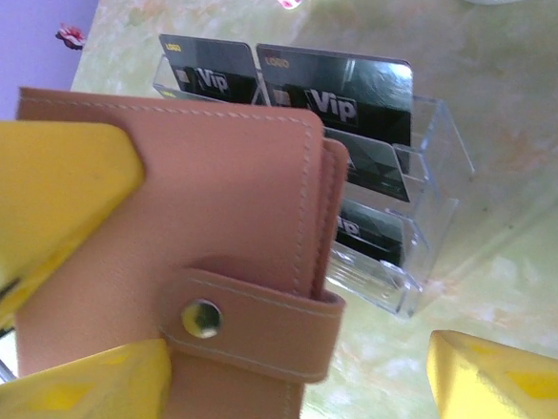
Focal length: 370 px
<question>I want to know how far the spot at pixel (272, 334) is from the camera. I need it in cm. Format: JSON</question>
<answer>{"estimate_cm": 8.2}</answer>
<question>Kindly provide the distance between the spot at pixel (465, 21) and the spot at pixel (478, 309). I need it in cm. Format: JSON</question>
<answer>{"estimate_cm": 18.9}</answer>
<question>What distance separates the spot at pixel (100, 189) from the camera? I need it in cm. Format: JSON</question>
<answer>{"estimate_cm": 8.3}</answer>
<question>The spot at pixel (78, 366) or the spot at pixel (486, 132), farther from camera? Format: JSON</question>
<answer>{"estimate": "spot at pixel (486, 132)"}</answer>
